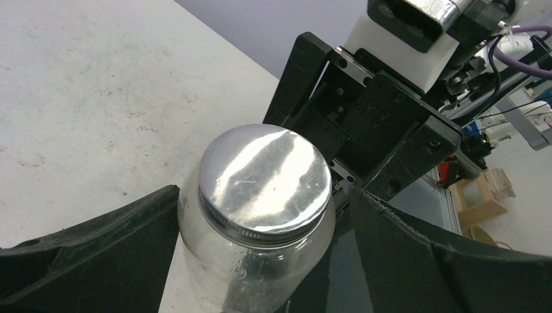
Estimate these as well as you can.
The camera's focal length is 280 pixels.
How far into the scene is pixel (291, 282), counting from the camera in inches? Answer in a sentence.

Seen from the camera, pixel (291, 282) lies at a depth of 4.6 inches.

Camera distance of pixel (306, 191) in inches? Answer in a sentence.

The estimated depth of pixel (306, 191) from the camera is 4.2 inches.

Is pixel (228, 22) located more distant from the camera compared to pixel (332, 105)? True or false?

True

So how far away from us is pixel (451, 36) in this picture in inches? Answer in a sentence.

As far as I can tell, pixel (451, 36) is 5.3 inches from the camera.

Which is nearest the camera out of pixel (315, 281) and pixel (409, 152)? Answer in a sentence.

Looking at pixel (315, 281) and pixel (409, 152), what sits nearer the lens is pixel (409, 152).

